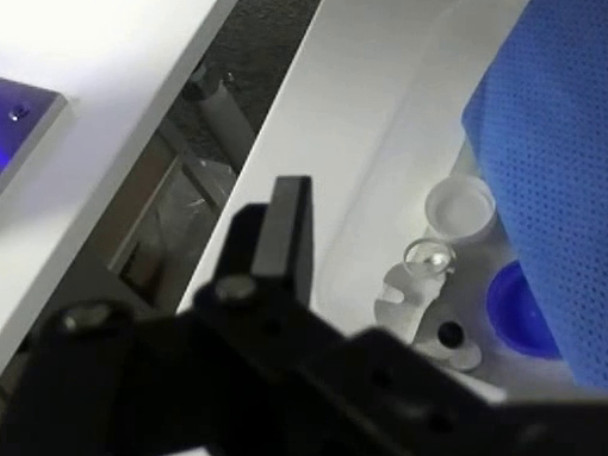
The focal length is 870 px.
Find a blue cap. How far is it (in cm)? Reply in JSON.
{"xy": [517, 319], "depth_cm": 33.8}
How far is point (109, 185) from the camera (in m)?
0.670
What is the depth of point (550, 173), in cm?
33.4
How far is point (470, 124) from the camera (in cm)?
39.6
